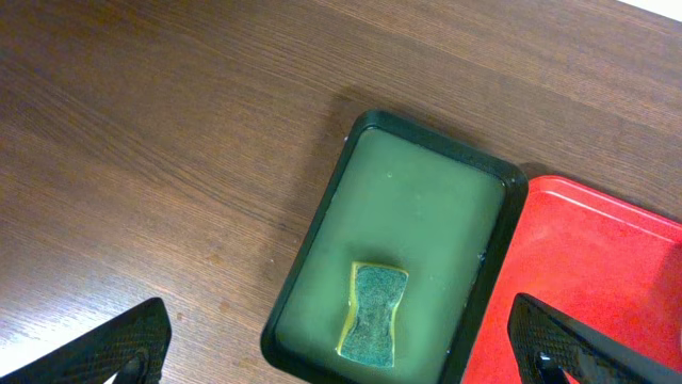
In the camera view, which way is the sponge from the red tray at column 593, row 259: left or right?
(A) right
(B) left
(B) left
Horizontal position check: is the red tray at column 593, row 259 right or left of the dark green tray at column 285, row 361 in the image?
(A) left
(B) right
(B) right
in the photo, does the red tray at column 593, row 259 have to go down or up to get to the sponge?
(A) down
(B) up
(A) down
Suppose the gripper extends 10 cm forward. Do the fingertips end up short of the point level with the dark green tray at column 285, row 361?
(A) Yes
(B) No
(A) Yes
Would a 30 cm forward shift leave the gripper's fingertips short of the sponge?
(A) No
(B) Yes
(A) No
